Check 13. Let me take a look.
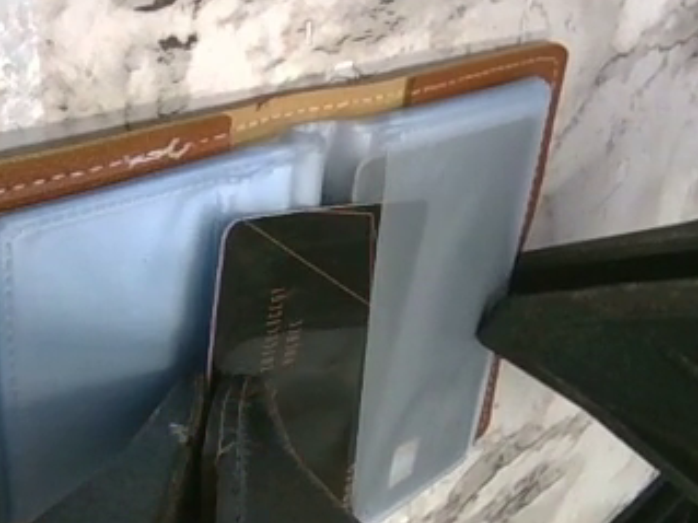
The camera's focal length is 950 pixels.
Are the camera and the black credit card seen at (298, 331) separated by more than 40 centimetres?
no

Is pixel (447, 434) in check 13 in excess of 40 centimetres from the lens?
no

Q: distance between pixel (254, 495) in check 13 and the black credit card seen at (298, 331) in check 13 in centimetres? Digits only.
6.8

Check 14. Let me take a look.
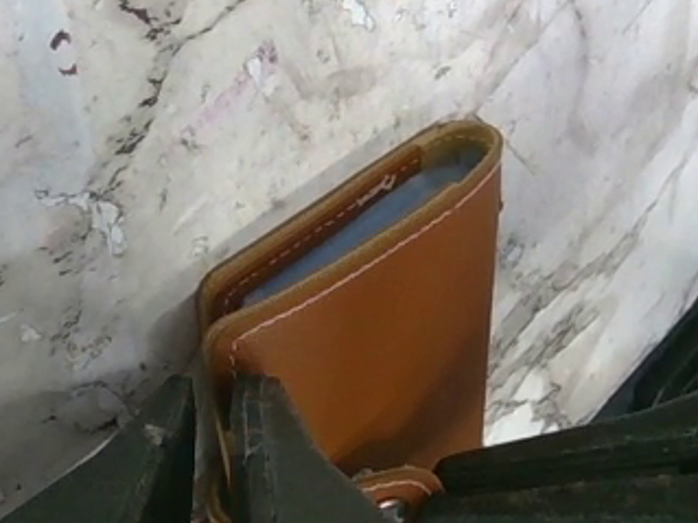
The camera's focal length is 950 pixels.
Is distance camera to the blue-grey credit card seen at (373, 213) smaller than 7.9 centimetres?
no

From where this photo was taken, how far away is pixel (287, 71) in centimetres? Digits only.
15.0

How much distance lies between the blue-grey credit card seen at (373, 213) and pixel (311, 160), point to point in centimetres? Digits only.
1.6

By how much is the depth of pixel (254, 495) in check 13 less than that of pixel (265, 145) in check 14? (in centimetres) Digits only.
5.9

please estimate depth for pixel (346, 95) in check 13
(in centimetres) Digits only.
16.4

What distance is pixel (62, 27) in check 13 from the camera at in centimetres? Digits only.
12.1

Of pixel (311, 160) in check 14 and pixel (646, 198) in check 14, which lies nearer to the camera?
pixel (311, 160) in check 14

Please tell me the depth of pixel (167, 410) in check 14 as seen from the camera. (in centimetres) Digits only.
12.2

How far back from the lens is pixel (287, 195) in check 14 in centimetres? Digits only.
16.1

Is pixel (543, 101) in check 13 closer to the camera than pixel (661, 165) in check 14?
yes

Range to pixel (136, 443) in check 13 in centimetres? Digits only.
11.0

